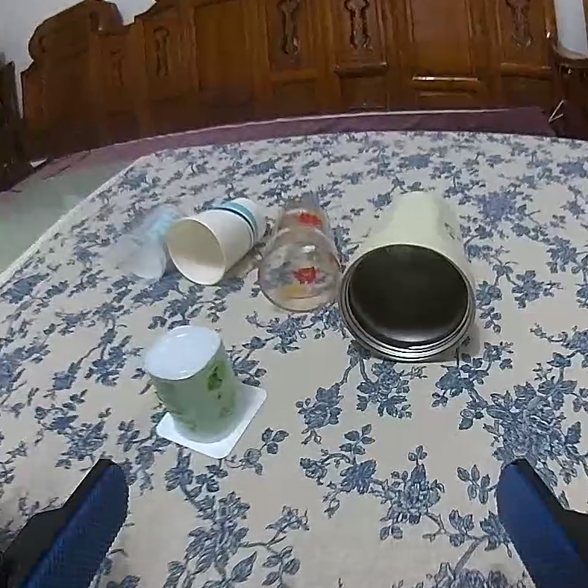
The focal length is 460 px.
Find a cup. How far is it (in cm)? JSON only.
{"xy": [188, 368], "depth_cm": 25.7}
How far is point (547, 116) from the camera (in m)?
1.055
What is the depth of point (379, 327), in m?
0.325
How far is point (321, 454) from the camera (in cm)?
27.3
